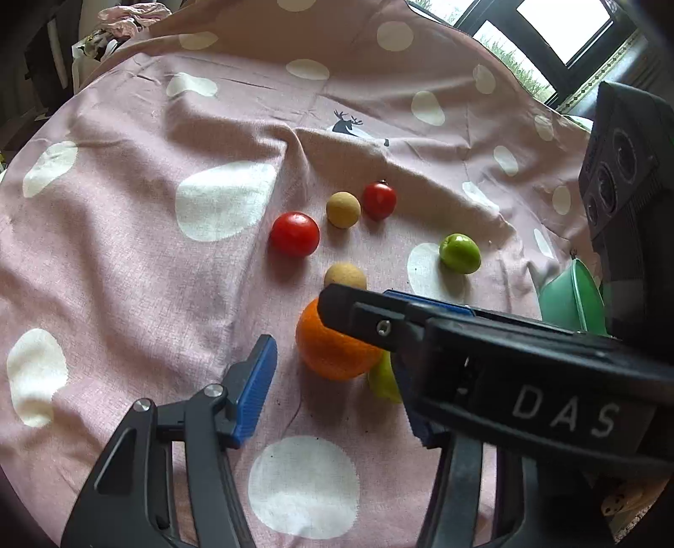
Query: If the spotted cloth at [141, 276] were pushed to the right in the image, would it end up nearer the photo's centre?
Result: yes
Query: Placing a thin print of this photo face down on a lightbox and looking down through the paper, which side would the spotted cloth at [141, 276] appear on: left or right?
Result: right
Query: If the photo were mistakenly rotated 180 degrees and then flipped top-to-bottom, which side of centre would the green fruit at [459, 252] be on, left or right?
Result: left
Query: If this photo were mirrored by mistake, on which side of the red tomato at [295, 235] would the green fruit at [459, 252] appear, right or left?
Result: left
